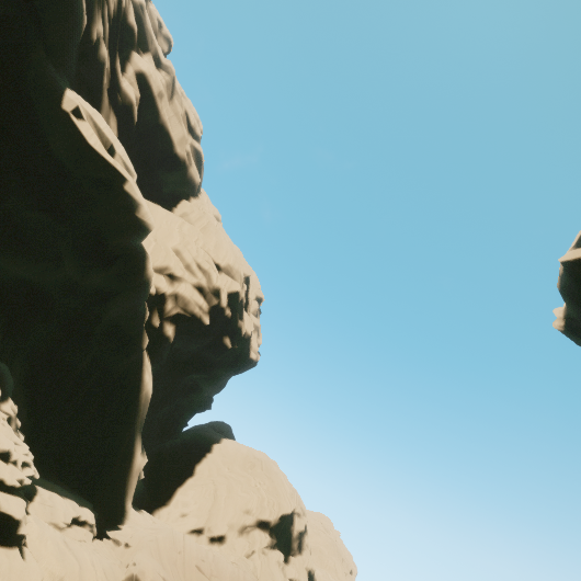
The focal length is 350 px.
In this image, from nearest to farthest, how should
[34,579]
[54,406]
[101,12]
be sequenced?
[34,579] → [54,406] → [101,12]

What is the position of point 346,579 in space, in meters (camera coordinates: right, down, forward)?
(8.40, 43.46, 50.84)

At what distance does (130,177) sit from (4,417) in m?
13.9

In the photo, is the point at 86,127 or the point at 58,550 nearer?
the point at 58,550

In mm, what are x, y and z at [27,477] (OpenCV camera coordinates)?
(-10536, 7522, 13919)

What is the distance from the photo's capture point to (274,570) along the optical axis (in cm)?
2972

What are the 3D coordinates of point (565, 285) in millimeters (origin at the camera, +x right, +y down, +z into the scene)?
(13275, -199, 16815)

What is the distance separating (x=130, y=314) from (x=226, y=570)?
17663 millimetres

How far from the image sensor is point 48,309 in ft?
64.9

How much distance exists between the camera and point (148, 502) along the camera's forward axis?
28.4m

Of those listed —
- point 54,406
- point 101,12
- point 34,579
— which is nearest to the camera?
point 34,579

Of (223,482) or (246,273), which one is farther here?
(246,273)

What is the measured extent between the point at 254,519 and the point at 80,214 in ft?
93.1

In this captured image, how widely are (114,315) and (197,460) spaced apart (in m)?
18.6

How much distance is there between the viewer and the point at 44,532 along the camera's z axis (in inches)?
528

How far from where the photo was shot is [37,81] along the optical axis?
57.3 ft

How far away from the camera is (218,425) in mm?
53340

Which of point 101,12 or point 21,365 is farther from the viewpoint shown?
point 101,12

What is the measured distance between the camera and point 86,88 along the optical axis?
27.4 meters

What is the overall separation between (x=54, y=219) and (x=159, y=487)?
24039 mm

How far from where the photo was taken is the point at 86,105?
19657 mm

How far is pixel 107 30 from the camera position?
98.3 ft

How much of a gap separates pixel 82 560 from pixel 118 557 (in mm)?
4734
